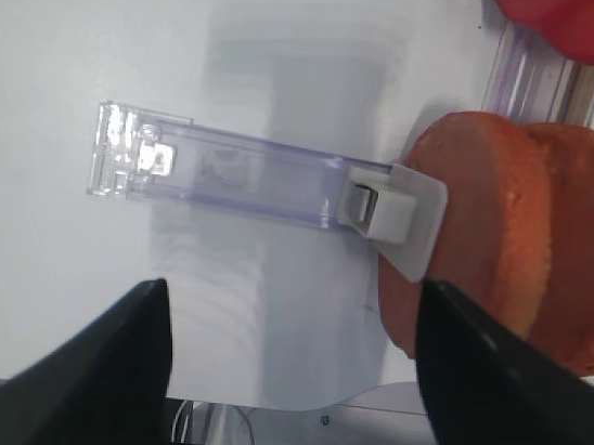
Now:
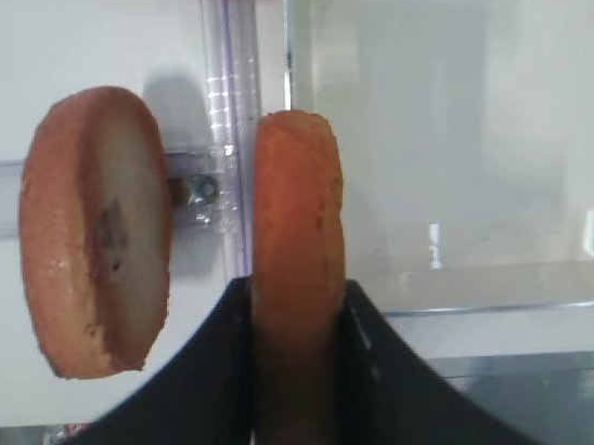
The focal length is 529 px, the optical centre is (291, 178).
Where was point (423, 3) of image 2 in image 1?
out of view
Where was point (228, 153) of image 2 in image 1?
hidden
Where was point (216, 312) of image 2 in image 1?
on the gripper
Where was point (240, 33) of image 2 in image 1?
[518, 87]
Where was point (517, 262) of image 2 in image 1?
out of view
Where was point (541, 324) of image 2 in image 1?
out of view
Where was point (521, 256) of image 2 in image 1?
out of view
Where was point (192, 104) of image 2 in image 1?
hidden
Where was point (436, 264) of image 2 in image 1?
out of view
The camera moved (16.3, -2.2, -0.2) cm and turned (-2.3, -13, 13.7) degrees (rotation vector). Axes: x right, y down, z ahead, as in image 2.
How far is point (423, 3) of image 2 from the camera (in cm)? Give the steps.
In image 1: out of view, so can't triangulate
Estimated depth ~ 21.1 cm
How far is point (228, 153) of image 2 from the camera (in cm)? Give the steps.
In image 1: hidden, so can't triangulate
Estimated depth ~ 22.7 cm
